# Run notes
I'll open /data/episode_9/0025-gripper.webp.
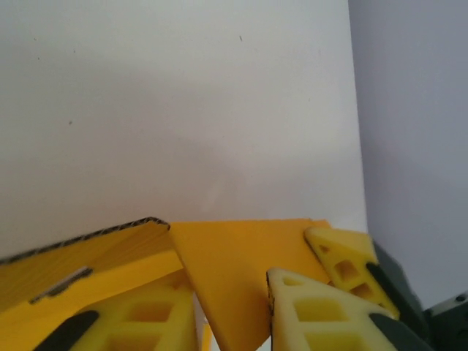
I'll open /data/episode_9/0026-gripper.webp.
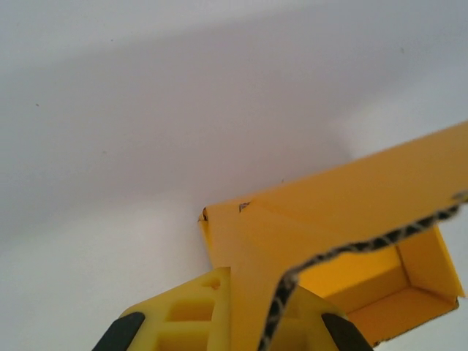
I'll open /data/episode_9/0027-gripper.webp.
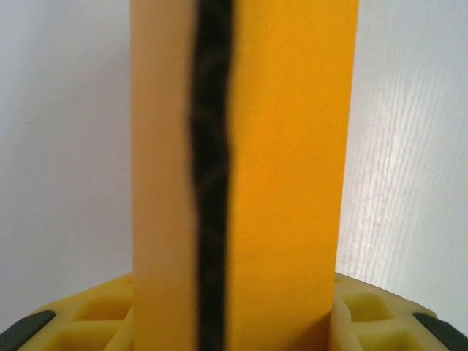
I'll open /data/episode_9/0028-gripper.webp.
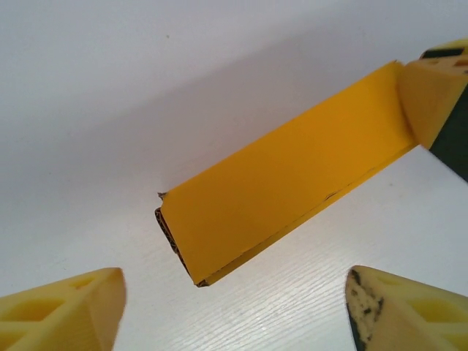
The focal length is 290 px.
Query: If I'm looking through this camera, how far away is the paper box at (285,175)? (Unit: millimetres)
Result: 147
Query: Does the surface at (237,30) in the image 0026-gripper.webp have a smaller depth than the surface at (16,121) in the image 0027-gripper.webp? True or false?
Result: False.
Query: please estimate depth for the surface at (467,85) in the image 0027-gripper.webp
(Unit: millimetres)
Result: 195
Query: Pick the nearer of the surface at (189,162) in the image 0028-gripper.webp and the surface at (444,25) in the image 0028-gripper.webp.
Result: surface at (189,162) in the image 0028-gripper.webp
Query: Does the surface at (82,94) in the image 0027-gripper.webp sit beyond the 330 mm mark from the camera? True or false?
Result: False.
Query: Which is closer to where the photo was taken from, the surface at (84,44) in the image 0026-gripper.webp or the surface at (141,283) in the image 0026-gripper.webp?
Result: surface at (141,283) in the image 0026-gripper.webp
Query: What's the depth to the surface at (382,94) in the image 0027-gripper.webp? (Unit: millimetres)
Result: 195
